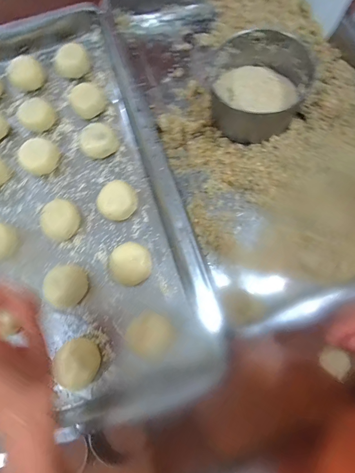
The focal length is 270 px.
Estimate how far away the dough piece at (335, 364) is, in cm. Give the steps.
Edges: (320, 353), (350, 372)
True span ≈ 4.4 cm
Span in pixels = √((350 - 320)² + (372 - 353)²) = 36 px
Distance from the camera = focal length · true span / span in pixels = 270 · 4.4 / 36 = 33.0 cm
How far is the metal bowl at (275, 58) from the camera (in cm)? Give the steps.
Edges: (255, 29), (255, 143)
True span ≈ 16.8 cm
Span in pixels = 143 - 29 = 114 px
Distance from the camera = focal length · true span / span in pixels = 270 · 16.8 / 114 = 39.8 cm
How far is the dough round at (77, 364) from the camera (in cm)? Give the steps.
Edges: (77, 337), (77, 391)
True span ≈ 6.1 cm
Span in pixels = 391 - 337 = 54 px
Distance from the camera = focal length · true span / span in pixels = 270 · 6.1 / 54 = 30.5 cm
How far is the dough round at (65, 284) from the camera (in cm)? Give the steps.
Edges: (42, 286), (89, 286)
True span ≈ 5.7 cm
Span in pixels = 89 - 42 = 47 px
Distance from the camera = focal length · true span / span in pixels = 270 · 5.7 / 47 = 32.7 cm
